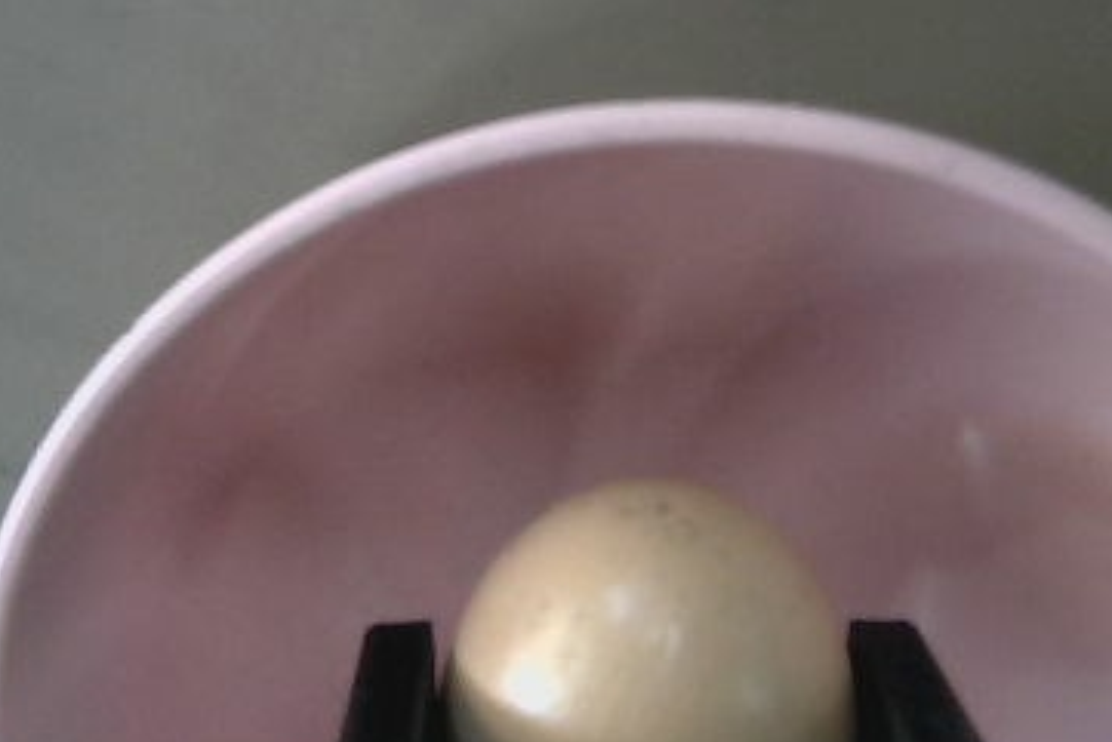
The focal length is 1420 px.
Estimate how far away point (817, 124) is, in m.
0.11
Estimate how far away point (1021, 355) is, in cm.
14.9
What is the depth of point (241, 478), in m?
0.16
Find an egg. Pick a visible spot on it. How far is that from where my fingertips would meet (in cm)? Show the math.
Where the fingertips would meet: at (639, 707), depth ≈ 16.0 cm
Egg: at (648, 675), depth ≈ 13.3 cm
Forward = object depth − fingertip depth = 13.3 − 16.0 = -2.7 cm
Right of the fingertips ≈ -0.1 cm
Down from the fingertips ≈ -1.3 cm
Distance = √(forward² + right² + down²) = √((-2.7)² + (-0.1)² + (-1.3)²) = 3.0 cm
